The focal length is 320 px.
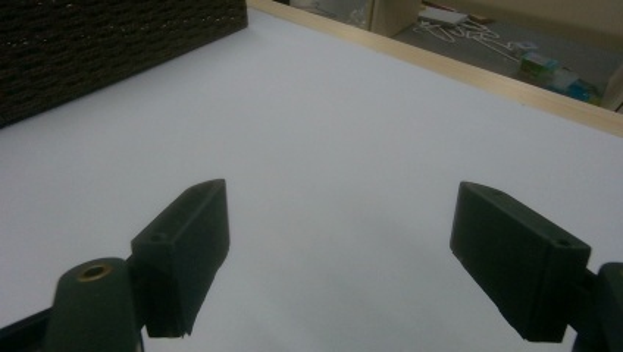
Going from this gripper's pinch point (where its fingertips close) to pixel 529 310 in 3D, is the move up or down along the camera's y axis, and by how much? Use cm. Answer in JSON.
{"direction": "down", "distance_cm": 2.4}

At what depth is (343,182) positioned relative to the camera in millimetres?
284

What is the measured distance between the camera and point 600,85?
158.0 centimetres

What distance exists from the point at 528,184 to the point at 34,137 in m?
0.476

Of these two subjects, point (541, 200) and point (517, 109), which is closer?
point (541, 200)

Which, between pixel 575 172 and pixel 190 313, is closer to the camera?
pixel 190 313

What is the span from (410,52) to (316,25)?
6.80 inches

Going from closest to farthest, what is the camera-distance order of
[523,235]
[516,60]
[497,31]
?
[523,235] → [516,60] → [497,31]

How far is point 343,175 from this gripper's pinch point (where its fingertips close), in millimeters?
178

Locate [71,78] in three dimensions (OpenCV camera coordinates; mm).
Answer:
(-263, -107, 347)

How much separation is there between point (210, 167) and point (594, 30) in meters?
1.561

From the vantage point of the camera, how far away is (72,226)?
24.8 cm

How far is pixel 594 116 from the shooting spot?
39.1 cm

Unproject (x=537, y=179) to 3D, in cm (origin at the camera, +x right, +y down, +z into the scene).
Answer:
(20.7, 0.3, 29.0)

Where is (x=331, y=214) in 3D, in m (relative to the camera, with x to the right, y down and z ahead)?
(0.016, 0.032, 0.260)

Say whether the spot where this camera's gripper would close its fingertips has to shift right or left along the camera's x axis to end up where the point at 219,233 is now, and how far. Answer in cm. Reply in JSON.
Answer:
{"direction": "left", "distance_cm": 3.5}

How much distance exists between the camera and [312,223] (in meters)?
0.254

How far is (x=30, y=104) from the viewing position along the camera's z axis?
32.9cm

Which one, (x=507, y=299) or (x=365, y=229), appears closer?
(x=507, y=299)

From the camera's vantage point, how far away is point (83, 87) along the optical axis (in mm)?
360

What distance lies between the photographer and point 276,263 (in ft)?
0.754

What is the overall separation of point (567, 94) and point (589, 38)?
0.385 meters

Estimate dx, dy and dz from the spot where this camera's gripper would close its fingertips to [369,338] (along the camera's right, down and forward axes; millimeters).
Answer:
(27, 94, 85)

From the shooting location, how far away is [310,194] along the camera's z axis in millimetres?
274

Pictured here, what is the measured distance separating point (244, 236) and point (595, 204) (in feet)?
0.973

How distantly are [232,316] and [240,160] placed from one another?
0.466 ft

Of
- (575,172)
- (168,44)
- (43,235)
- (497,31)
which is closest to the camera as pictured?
(43,235)
